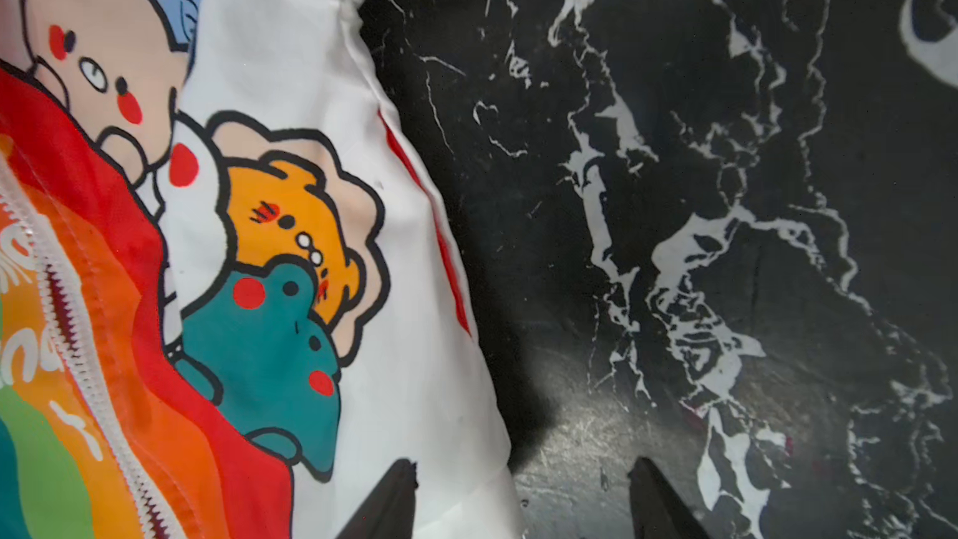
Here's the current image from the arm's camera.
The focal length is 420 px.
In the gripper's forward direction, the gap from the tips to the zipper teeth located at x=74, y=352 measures 76 millimeters.
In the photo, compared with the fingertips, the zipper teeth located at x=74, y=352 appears higher.
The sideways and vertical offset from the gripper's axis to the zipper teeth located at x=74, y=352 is 195 millimeters to the left and 32 millimeters down.
